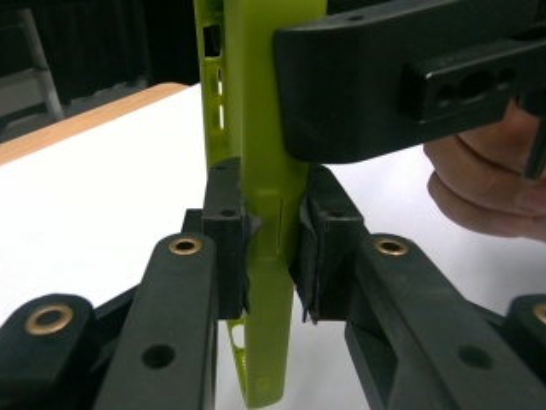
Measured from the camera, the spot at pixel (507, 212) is 0.152 m away.
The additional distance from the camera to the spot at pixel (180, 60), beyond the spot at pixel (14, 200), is 1.015 m.
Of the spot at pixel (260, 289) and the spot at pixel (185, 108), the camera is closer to the spot at pixel (260, 289).
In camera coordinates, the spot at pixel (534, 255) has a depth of 0.299 m.
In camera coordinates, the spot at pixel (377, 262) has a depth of 0.074 m.
